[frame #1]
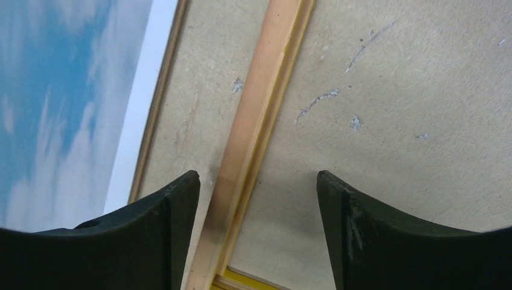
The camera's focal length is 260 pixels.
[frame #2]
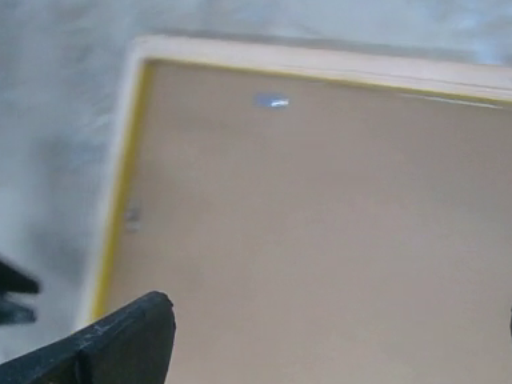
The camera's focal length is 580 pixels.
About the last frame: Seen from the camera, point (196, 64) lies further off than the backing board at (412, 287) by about 12.2 cm.
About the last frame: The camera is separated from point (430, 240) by 27.6 cm.
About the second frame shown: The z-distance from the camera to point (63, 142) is 49.2 cm.
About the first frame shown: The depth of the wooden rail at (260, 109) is 14.1 cm.
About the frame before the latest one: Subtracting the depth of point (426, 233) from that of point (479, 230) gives 8.6 cm.
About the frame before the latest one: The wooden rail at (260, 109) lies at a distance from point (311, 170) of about 4.8 cm.
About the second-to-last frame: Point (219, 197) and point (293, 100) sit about 7.0 cm from each other.
